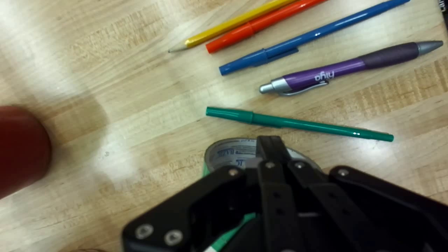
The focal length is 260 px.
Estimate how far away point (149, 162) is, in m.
0.24
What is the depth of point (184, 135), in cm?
23.2
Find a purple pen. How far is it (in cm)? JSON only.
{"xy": [298, 82], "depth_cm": 20.3}
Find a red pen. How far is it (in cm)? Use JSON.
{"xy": [271, 18], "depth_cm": 20.1}
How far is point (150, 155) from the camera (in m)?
0.24
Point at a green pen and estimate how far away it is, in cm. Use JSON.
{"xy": [245, 116], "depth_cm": 21.6}
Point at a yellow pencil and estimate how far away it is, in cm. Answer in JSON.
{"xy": [200, 39], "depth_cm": 21.1}
